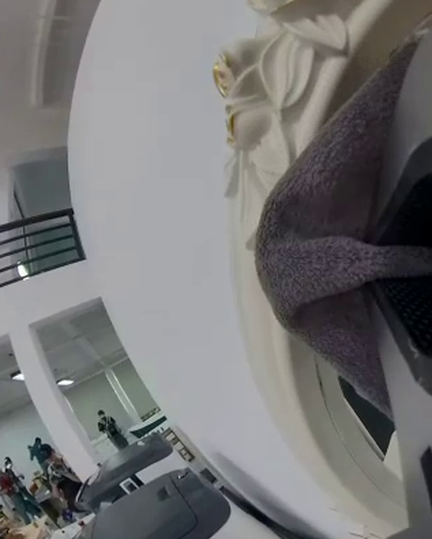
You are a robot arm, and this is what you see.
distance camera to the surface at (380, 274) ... 7.2 cm
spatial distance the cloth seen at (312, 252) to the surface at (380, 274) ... 3.3 cm
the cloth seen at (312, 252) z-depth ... 8.9 cm
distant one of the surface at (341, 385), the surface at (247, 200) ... the surface at (341, 385)
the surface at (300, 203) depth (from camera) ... 8.9 cm
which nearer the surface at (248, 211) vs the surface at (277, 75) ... the surface at (277, 75)
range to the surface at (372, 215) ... 7.3 cm
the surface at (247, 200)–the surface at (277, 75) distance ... 6.3 cm
